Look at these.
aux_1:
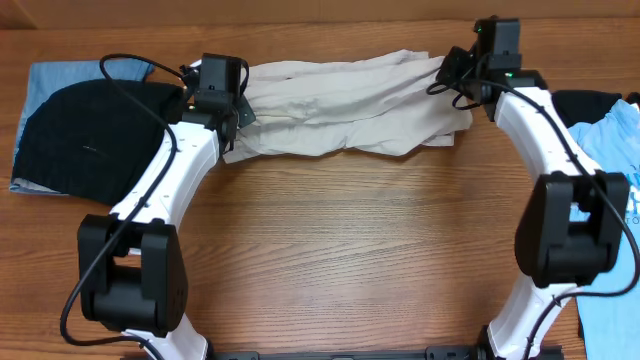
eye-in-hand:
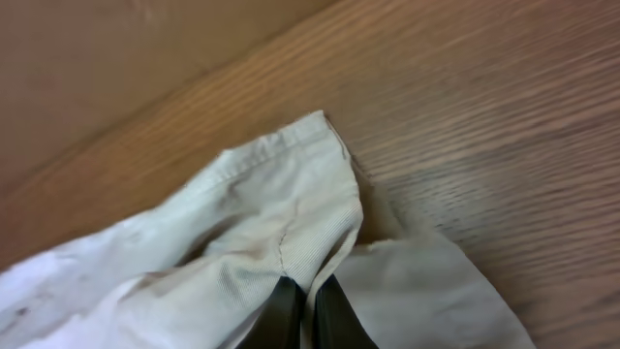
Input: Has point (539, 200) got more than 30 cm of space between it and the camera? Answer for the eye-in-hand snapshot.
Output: No.
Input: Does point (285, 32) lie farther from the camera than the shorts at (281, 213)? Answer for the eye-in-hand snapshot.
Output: Yes.
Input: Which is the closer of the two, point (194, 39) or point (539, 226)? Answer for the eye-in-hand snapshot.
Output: Point (539, 226).
